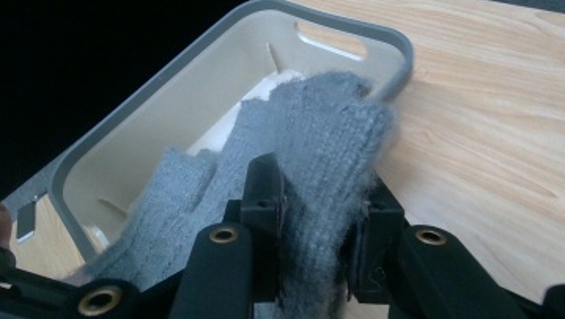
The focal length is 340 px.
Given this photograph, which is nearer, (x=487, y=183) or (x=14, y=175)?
(x=487, y=183)

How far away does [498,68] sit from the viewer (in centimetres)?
32.1

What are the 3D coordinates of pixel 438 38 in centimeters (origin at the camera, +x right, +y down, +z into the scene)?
(16.2, -12.6, 36.4)

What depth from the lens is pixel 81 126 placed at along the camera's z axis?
1379 mm

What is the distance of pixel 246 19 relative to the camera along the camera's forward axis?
344 mm

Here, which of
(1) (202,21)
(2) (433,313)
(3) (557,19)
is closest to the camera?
(2) (433,313)

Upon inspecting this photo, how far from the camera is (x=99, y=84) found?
135.3cm

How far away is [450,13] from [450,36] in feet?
0.13

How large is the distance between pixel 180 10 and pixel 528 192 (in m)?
1.49

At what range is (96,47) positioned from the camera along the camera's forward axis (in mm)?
1282

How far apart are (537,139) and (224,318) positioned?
0.31 metres

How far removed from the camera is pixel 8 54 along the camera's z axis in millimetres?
1111

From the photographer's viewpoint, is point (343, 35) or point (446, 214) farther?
point (343, 35)

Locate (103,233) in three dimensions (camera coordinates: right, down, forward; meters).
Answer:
(-0.161, 0.066, 0.299)

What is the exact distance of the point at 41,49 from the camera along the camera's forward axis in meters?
1.17

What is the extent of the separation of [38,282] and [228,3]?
1.69m

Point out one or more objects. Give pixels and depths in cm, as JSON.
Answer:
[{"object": "tub", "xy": [129, 129], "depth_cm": 31.1}]

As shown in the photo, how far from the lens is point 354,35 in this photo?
0.28 m
